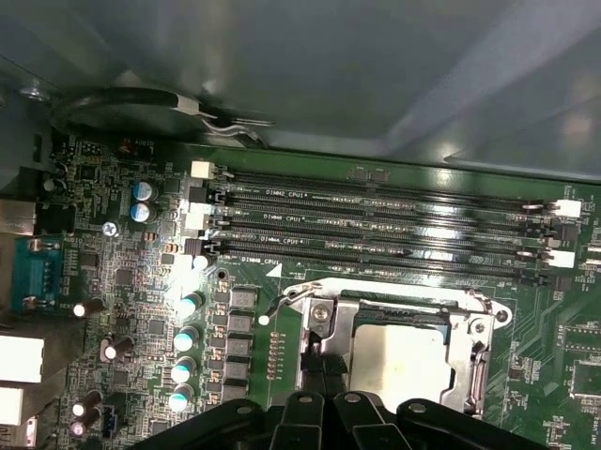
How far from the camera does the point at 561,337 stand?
0.170m

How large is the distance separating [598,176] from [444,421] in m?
0.128

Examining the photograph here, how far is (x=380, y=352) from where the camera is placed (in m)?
0.160

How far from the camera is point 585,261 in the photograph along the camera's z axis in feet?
0.554

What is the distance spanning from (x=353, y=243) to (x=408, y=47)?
10.1 centimetres

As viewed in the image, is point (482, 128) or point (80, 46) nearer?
point (80, 46)

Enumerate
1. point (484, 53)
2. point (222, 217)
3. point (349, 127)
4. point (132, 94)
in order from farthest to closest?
point (222, 217), point (349, 127), point (132, 94), point (484, 53)

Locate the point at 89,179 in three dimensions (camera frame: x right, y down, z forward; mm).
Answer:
(-93, -22, 163)

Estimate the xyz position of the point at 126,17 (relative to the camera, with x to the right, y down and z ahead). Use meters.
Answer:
(-0.034, -0.042, 0.073)

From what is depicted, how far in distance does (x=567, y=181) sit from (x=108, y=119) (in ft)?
0.642

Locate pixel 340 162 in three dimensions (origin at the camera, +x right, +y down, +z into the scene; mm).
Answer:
(18, -30, 164)

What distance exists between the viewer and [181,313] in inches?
6.24

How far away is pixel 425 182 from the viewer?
0.541ft

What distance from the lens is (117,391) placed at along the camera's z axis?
0.167m

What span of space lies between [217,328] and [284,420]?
75 millimetres

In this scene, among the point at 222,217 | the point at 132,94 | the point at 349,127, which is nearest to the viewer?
the point at 132,94

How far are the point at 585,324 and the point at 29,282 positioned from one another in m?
0.247

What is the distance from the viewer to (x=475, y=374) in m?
0.163

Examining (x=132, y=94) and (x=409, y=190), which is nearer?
(x=132, y=94)

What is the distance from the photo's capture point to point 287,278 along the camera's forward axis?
0.166m

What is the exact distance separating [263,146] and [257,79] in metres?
0.067

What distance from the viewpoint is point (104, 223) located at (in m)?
0.163

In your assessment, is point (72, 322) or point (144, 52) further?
point (72, 322)
